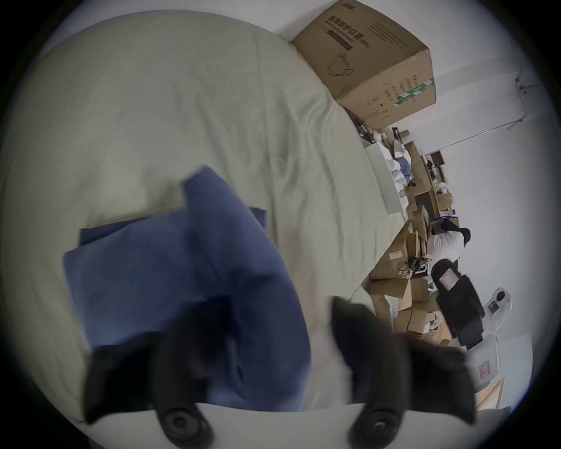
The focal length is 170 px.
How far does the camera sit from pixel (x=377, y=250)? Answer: 0.402m
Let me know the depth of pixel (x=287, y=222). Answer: 0.226m
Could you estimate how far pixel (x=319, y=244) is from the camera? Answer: 0.258m
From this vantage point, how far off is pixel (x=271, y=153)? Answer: 0.238m
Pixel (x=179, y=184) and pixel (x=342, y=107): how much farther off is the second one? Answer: 0.416m
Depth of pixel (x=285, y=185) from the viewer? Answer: 0.238m
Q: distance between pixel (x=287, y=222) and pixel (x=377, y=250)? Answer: 0.317m
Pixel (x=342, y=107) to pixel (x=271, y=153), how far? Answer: 0.588m
